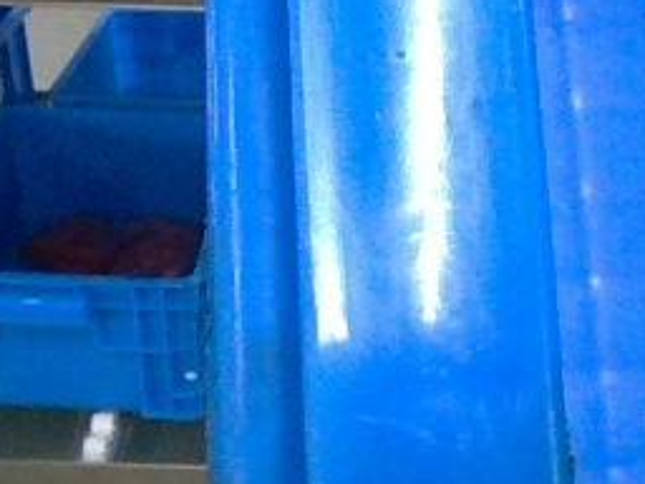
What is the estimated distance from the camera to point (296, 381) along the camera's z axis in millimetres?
73

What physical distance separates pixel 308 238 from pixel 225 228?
1.2 cm

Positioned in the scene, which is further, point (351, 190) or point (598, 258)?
point (598, 258)

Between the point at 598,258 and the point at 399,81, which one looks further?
the point at 598,258

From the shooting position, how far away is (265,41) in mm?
86

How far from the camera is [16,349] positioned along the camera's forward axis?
3.237ft

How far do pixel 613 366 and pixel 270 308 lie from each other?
17.5 cm

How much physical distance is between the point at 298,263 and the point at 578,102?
0.636ft

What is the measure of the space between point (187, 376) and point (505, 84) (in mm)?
1003

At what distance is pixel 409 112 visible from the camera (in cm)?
7.1

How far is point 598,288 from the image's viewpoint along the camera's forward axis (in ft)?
0.784

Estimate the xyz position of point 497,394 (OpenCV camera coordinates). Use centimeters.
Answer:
(1.1, 1.0, 6.5)

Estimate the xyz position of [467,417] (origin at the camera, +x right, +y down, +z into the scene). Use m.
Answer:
(0.009, 0.011, 0.064)

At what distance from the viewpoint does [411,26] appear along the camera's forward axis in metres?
0.073

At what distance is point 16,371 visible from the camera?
100.6 centimetres

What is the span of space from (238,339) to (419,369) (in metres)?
0.016

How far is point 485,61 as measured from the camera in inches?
2.86

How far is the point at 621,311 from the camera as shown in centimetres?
23.4

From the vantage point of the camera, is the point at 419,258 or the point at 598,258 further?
the point at 598,258

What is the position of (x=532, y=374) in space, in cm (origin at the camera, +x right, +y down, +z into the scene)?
(1.4, 0.9, 6.5)
